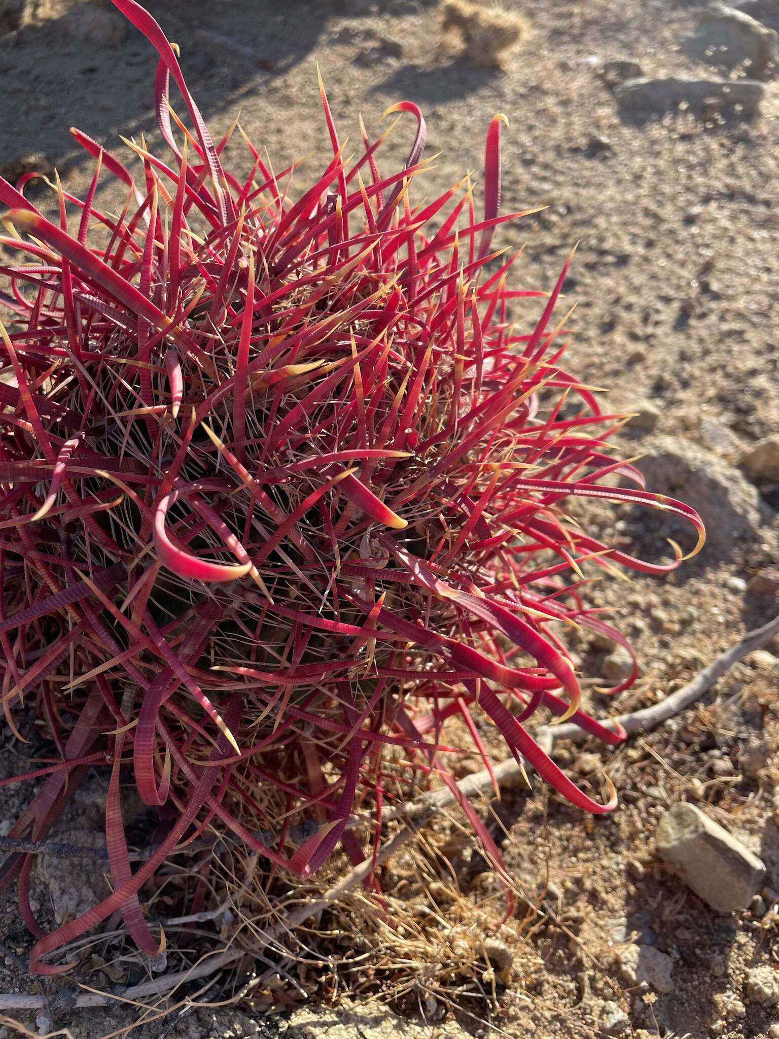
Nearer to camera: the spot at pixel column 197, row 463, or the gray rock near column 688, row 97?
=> the spot at pixel column 197, row 463
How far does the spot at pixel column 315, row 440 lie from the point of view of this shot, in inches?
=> about 23.8 in
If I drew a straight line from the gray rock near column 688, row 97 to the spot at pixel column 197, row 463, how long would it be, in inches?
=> about 26.9 in
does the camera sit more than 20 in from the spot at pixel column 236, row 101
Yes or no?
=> yes
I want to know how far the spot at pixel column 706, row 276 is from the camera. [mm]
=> about 949 mm
